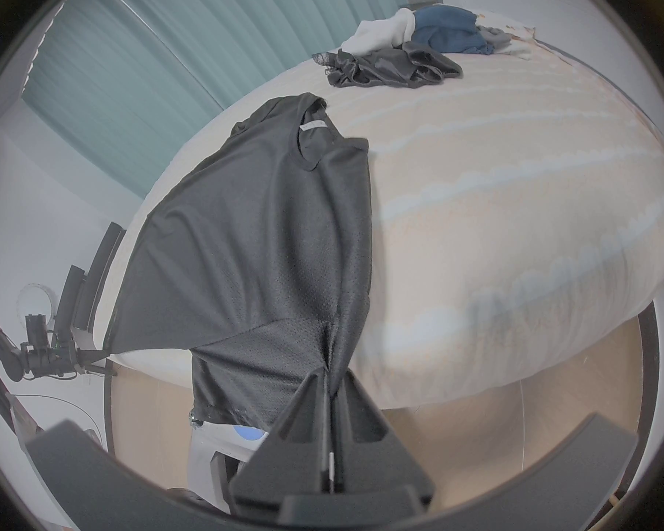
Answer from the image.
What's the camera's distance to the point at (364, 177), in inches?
approximately 5.3 inches
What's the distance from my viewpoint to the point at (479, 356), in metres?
approximately 0.077 metres
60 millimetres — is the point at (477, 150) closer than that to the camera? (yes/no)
no
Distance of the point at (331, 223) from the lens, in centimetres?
approximately 13.0 centimetres
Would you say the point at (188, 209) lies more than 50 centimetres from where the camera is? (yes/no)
no
